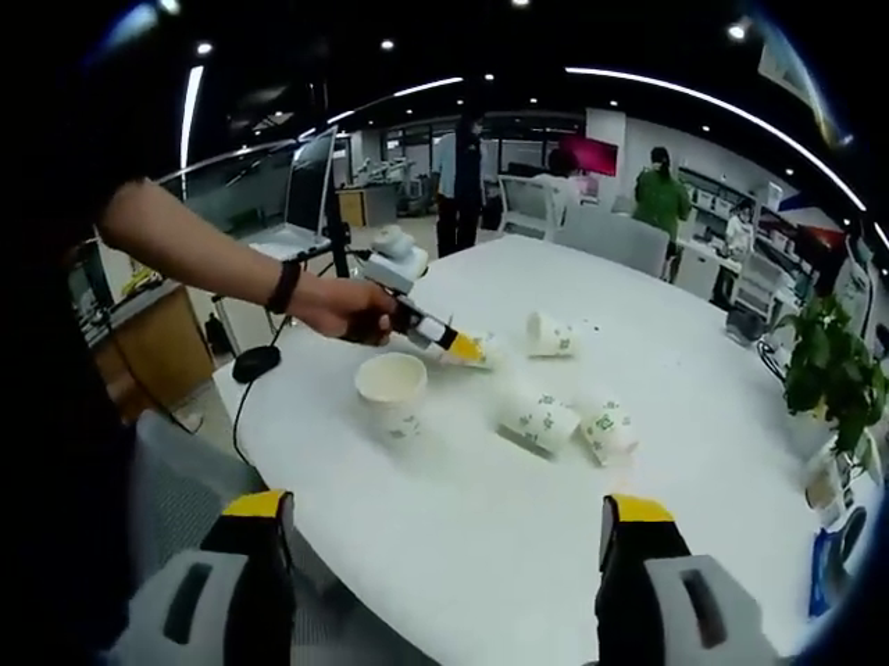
Prompt: To find the black mouse in a copy of this photo flipped top-to-bottom, should you look on the right or left?
Response: left

Prompt: Would the centre of the photo get closer to the black mouse if the black mouse were nudged slightly leftward?
Response: no

Prompt: Suppose the white paper cup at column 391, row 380 and the black mouse were aligned directly in front of the lens, one behind the other. Which would hide the other, the black mouse or the white paper cup?
Response: the white paper cup

Prompt: Suppose the black mouse and the white paper cup were shifted, keeping their distances from the camera, so it looked straight through both. Which would be at the back, the white paper cup or the black mouse?
Response: the black mouse

